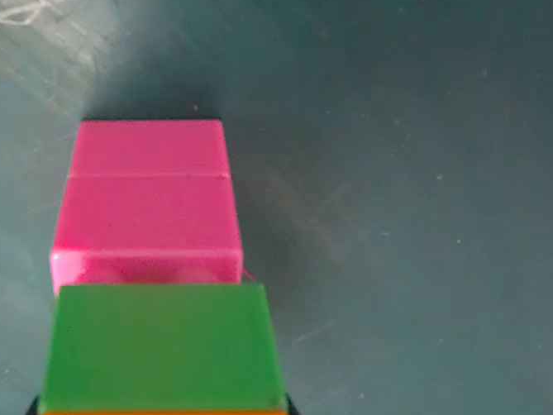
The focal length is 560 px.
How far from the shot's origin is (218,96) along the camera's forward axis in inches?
4.73

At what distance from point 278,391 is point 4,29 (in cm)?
8.0

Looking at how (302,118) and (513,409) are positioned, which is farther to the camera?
(513,409)

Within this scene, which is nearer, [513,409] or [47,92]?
[47,92]

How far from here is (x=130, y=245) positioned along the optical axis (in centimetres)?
9.2

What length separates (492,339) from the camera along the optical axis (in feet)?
0.61

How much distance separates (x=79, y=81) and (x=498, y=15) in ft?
0.28

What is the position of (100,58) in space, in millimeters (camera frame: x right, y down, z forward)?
(-36, -29, 109)

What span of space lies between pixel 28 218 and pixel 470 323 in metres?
0.13

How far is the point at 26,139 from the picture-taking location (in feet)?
0.38

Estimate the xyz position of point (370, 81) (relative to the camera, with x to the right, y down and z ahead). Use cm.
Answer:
(1.9, -2.6, 12.6)

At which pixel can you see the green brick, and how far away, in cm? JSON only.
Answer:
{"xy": [158, 348], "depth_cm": 8.2}

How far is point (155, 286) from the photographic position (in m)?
0.09

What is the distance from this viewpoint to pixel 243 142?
5.05 inches

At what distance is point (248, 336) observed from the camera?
87mm

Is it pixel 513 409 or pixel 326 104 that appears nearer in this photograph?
pixel 326 104

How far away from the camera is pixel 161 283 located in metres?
0.10

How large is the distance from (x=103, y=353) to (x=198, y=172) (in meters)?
0.04
